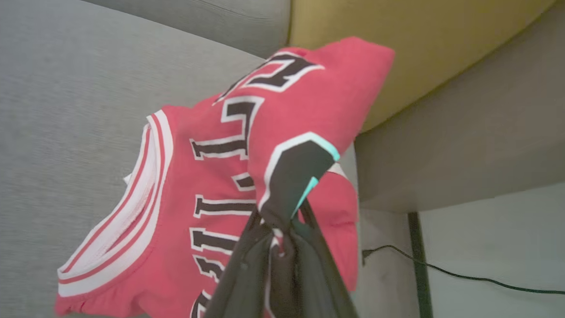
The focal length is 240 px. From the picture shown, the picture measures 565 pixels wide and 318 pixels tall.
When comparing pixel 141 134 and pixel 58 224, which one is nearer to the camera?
pixel 58 224

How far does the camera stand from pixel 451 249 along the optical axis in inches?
31.14

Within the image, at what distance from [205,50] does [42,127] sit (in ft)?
0.692

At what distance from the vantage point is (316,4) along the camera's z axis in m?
0.455

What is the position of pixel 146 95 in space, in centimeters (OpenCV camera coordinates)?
(-15.3, -7.1, 26.7)

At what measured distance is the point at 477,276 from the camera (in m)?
0.723

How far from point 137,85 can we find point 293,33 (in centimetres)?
34.4

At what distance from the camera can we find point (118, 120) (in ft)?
0.794

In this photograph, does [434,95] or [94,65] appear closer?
[94,65]

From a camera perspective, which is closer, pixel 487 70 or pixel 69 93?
pixel 69 93

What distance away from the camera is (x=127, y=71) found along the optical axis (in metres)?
0.272

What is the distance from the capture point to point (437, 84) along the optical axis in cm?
45.9

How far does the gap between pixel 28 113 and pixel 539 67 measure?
661mm

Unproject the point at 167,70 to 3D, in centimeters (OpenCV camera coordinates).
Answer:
(-14.1, -10.9, 29.5)

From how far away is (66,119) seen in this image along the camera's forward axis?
0.222m

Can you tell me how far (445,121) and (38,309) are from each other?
676mm

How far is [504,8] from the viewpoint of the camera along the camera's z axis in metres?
0.327
